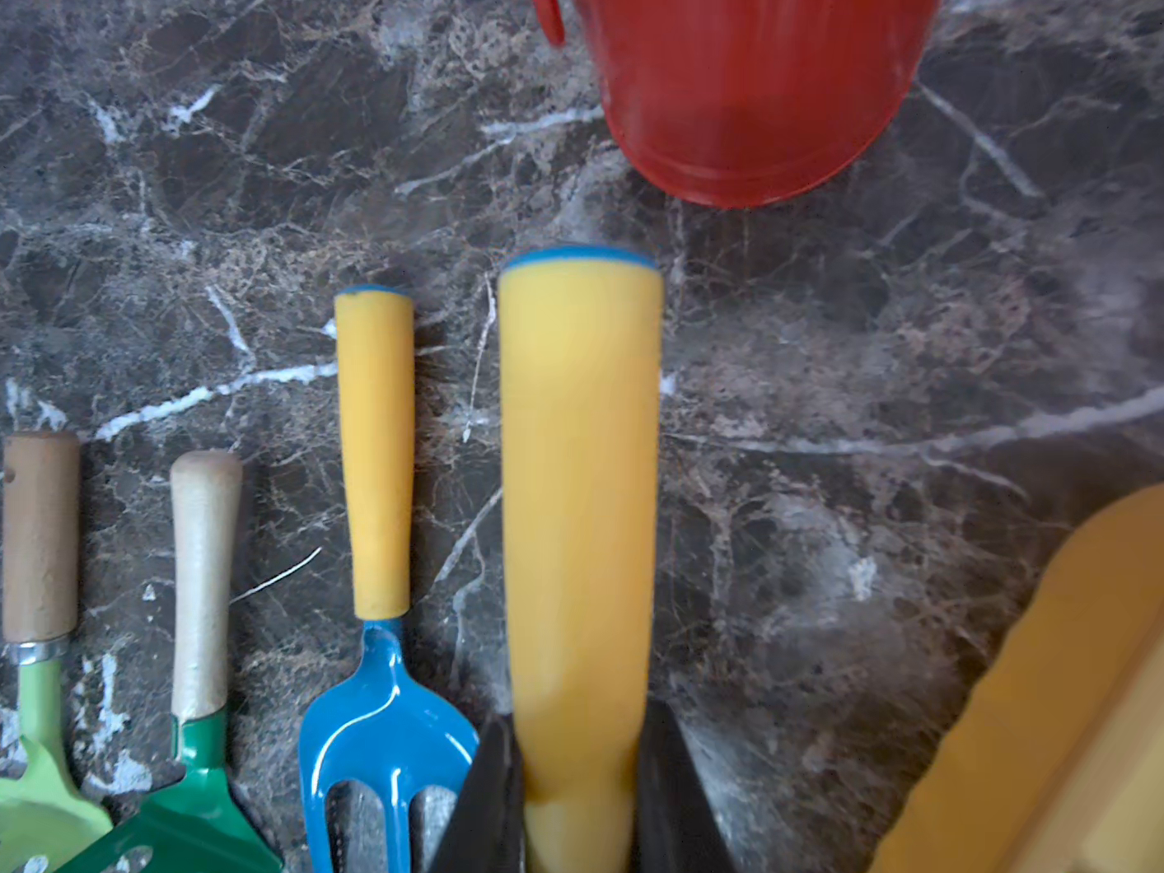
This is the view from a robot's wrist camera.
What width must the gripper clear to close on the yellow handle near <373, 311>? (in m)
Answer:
0.023m
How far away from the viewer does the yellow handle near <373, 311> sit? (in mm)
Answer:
178mm
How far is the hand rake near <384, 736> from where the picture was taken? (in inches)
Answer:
7.3in
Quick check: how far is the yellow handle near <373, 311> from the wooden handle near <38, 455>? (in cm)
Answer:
16.2cm
